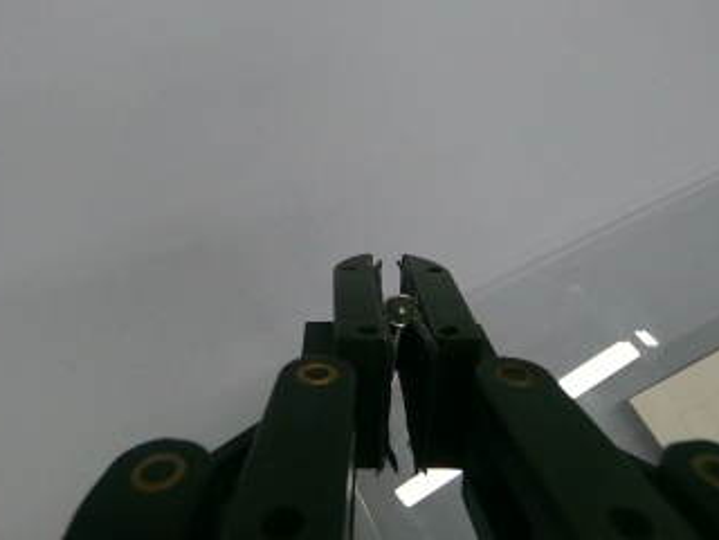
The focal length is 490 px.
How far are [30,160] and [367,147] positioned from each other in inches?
4.28

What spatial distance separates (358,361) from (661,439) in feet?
0.407

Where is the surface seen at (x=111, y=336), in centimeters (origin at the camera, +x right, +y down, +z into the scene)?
(-7.1, 1.9, 13.5)

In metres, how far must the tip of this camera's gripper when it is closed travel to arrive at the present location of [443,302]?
0.027

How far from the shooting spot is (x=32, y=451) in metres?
0.122

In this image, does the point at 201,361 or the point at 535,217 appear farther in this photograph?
the point at 535,217

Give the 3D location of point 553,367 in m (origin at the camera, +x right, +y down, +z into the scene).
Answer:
(0.060, 0.030, 0.154)

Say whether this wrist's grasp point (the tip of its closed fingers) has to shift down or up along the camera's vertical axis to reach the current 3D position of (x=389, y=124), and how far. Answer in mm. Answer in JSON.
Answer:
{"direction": "up", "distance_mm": 59}

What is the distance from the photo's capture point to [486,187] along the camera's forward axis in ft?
0.567

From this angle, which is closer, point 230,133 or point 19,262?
point 19,262

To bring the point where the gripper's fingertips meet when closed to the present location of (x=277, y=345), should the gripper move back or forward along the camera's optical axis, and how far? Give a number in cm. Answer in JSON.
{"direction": "forward", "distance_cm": 2.8}

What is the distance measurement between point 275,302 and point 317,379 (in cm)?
7.7

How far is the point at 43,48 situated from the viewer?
0.531 feet

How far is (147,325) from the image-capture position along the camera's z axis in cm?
13.7

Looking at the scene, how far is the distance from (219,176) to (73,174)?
1.77 inches

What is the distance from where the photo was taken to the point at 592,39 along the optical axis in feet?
0.678

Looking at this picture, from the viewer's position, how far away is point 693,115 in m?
0.201

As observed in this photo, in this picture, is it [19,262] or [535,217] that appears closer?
[19,262]

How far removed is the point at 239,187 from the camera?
0.157m

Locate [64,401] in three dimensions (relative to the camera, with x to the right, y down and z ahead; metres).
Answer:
(-0.080, 0.035, 0.127)

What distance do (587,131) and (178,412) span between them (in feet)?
0.571

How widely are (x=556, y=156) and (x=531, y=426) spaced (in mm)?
144

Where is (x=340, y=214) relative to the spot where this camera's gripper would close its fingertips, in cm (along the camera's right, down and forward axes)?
(-1.1, -2.6, 4.6)

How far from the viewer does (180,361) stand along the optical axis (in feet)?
0.446

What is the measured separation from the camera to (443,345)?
7.8cm
